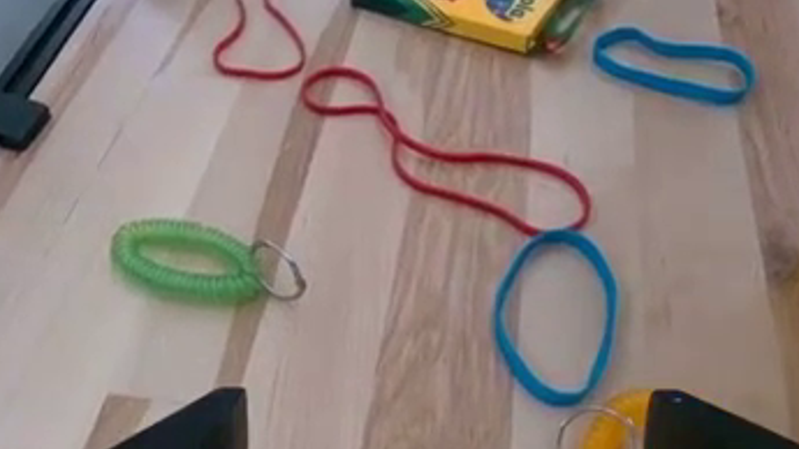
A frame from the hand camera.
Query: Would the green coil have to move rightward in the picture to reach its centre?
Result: yes
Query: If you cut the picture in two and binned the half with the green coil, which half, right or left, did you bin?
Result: left
